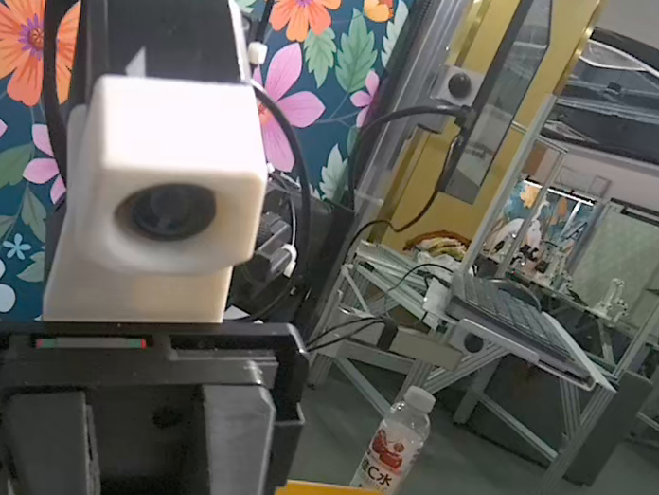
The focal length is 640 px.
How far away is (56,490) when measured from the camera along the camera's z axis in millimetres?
140

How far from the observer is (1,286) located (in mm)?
657

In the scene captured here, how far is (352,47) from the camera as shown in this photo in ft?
2.483

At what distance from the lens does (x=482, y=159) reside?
0.786 metres

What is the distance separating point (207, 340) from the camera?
0.192 m

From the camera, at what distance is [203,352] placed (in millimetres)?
185

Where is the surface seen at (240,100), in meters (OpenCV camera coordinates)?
(-0.018, -0.026, 0.126)

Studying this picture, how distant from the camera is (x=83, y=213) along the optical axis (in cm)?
12.3

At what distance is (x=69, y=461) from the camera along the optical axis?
0.144 m

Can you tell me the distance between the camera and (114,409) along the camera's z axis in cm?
16.2
